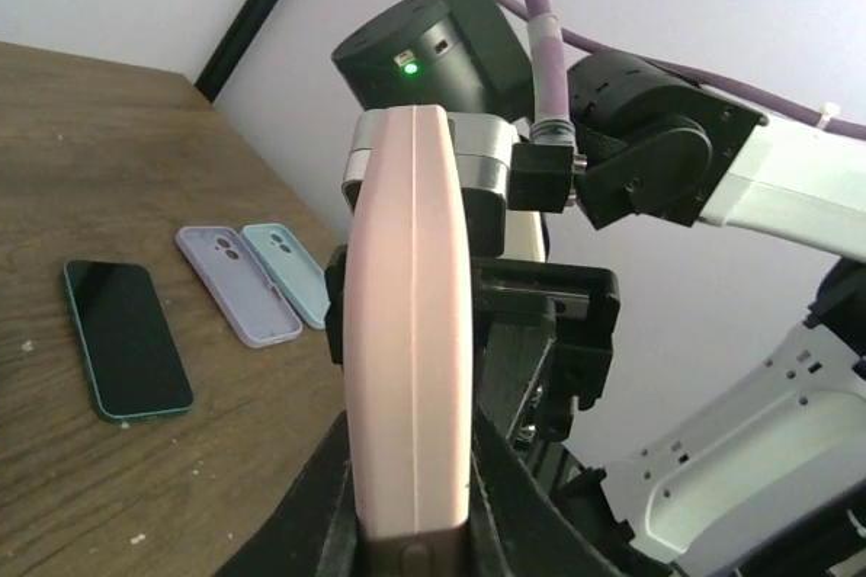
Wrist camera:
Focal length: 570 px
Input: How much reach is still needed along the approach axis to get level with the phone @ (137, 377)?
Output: about 26.1 cm
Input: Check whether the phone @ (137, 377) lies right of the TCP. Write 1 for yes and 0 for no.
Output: 0
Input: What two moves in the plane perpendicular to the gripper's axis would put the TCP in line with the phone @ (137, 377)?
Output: left 19.9 cm / down 20.0 cm
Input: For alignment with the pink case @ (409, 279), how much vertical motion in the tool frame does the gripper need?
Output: up 4.2 cm
